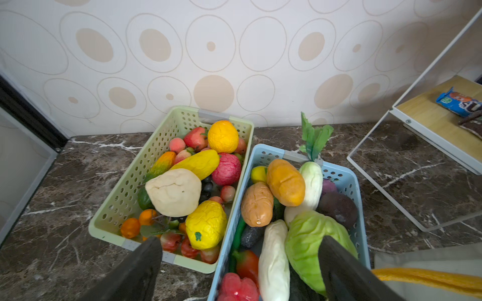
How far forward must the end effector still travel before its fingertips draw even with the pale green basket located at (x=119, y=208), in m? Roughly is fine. Approx. 0.17 metres.
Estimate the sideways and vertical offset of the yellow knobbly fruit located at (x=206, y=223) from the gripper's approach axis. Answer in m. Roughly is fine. In the gripper frame, pointing the fingers straight at the yellow knobbly fruit located at (x=206, y=223) calls for a shift of 0.05 metres to the left and 0.12 metres down.
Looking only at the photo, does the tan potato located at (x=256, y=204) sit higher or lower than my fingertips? In the photo, the tan potato located at (x=256, y=204) appears higher than the fingertips.
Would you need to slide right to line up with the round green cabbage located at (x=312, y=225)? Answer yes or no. Yes.
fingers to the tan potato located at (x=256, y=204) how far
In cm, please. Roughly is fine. 19 centimetres in a straight line.
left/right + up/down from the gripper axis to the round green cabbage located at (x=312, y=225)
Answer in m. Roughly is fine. In the gripper frame, pointing the fingers straight at the round green cabbage located at (x=312, y=225) calls for a shift of 0.10 metres to the right and 0.10 metres down.
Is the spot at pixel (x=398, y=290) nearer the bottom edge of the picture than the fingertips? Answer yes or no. Yes.
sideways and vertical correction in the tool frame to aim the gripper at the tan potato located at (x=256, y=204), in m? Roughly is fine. The sideways and vertical offset from the gripper's axis to the tan potato located at (x=256, y=204) is 0.03 metres to the right and 0.11 metres down.
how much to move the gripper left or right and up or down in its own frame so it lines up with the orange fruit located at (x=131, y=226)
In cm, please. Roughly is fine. Aligning the claw with the orange fruit located at (x=131, y=226) in the gripper frame takes 19 centimetres to the left and 16 centimetres down.
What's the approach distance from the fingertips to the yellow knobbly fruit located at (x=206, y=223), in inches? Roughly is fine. The yellow knobbly fruit located at (x=206, y=223) is 5 inches ahead.
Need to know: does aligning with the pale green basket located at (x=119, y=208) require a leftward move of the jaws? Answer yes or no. Yes.
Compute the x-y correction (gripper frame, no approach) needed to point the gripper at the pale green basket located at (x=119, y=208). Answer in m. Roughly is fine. To line the gripper up with the pale green basket located at (x=119, y=208) in its own frame, it should move 0.21 metres to the left and 0.13 metres down.
